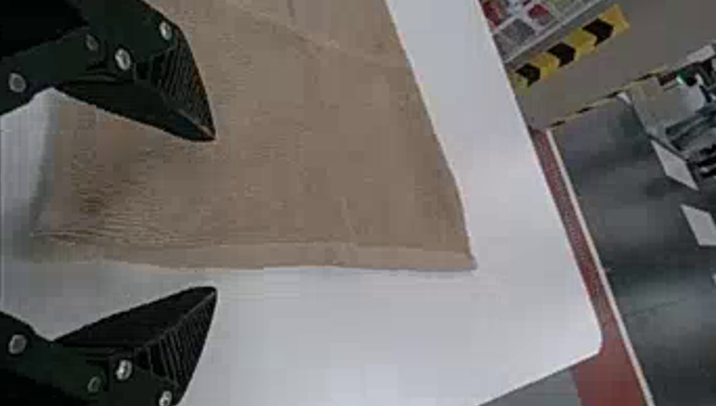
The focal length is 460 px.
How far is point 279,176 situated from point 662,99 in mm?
7186

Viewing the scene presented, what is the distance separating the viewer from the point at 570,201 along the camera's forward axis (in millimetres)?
2998

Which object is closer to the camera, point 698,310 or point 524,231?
point 524,231

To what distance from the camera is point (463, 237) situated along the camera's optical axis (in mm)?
416

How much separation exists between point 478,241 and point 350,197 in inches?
6.43

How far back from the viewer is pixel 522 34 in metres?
2.231

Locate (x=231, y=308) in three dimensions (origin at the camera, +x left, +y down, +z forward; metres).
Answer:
(0.070, 0.059, 0.255)

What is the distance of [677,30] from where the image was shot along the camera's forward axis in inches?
86.87

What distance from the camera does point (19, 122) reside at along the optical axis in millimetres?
229

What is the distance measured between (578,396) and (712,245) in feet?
18.134

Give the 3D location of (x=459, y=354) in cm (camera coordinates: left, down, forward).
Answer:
(-8.2, 12.2, 35.9)

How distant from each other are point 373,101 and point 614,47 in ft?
7.767

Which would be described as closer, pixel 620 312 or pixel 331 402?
pixel 331 402

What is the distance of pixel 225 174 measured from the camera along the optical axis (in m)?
0.286

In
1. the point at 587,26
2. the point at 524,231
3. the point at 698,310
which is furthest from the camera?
the point at 698,310

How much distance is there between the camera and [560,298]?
50.8 centimetres

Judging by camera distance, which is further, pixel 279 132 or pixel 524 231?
pixel 524 231

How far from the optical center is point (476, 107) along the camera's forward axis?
559mm

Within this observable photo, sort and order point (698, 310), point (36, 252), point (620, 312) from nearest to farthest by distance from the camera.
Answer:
1. point (36, 252)
2. point (620, 312)
3. point (698, 310)

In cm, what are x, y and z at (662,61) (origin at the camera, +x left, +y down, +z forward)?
(-170.3, -79.2, 245.6)

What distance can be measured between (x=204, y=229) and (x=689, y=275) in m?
5.566

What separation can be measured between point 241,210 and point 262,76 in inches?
4.46

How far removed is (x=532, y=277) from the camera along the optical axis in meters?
0.484
